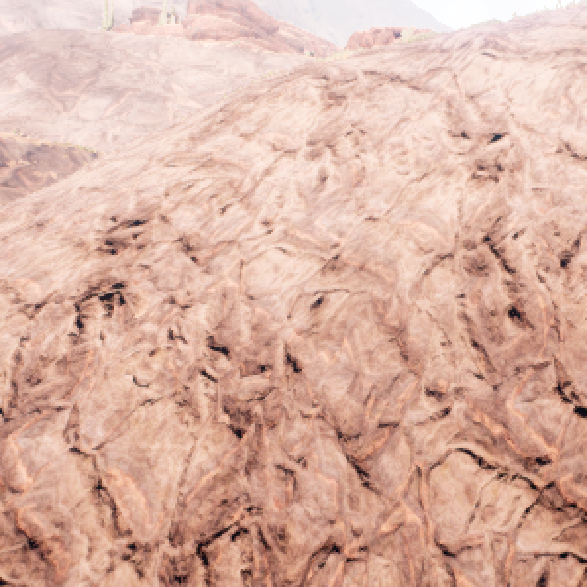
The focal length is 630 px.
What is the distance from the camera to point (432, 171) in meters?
7.58

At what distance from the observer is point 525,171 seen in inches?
276

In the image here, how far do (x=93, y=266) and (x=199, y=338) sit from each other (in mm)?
1998

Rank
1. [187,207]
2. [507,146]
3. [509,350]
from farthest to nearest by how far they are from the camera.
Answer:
[187,207] > [507,146] > [509,350]

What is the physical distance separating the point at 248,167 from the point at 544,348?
16.3 ft

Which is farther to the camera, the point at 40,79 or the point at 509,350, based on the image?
the point at 40,79

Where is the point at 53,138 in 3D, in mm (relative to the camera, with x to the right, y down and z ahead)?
(-15629, -10041, 48594)

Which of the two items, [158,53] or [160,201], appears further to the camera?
[158,53]

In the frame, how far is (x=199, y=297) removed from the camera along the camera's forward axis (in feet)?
22.8

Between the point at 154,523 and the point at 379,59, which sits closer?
the point at 154,523

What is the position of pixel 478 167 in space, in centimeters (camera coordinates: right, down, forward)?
(218, -144, 733)

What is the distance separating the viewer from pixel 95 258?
7947mm

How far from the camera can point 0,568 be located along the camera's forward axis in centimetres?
499

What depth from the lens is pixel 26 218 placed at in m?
10.5

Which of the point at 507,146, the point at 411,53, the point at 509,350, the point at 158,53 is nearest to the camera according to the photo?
the point at 509,350

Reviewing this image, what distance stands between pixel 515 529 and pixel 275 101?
783cm

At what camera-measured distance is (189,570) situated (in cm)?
464

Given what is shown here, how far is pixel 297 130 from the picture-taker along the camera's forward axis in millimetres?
9350

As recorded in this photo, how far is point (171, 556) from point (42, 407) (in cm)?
209

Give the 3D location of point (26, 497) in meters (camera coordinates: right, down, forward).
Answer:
(-2.13, 1.70, 5.41)

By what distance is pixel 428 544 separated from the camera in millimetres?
4401

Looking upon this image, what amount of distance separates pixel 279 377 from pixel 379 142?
154 inches

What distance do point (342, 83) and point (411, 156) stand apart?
262 centimetres
